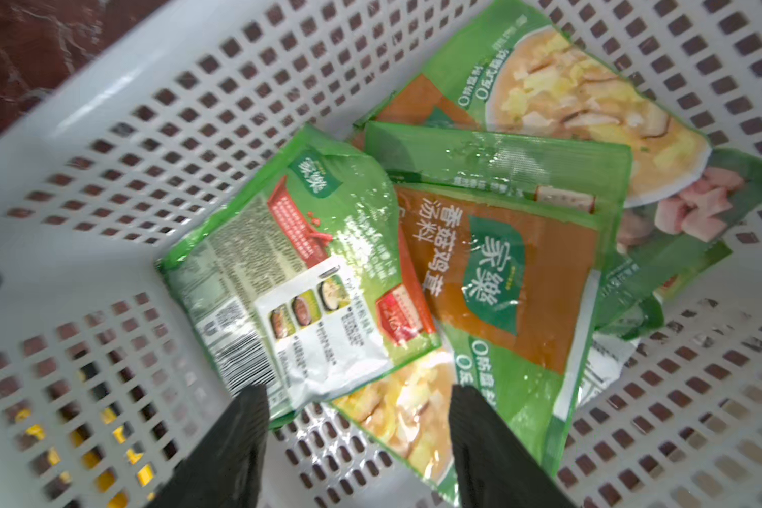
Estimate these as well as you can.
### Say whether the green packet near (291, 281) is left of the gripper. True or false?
true

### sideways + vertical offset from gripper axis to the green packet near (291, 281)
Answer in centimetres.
Left: 3.9 centimetres and down: 3.7 centimetres.

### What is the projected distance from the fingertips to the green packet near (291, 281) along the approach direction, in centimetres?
Approximately 9.8 centimetres.

